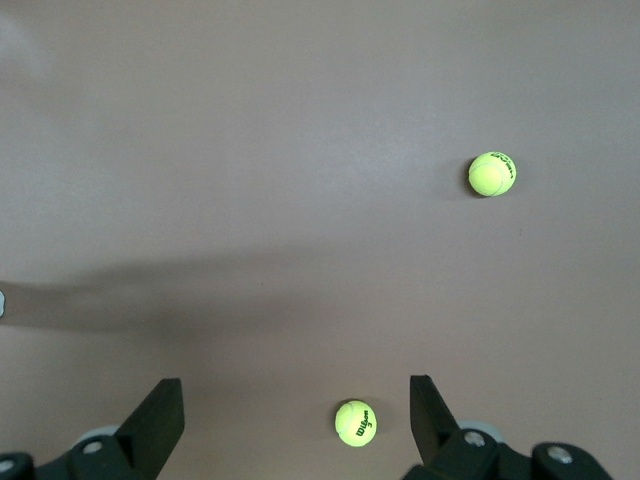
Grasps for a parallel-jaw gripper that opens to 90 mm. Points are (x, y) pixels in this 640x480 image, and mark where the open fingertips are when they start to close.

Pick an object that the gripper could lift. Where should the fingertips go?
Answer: [[487, 146], [490, 202]]

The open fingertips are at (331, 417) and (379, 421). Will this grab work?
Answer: Yes

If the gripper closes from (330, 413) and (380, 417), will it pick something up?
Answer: Yes

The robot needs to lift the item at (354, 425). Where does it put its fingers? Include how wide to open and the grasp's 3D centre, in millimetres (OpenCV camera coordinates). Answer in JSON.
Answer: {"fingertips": [[329, 423], [381, 417]], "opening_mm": 86, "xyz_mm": [55, 297, 639]}

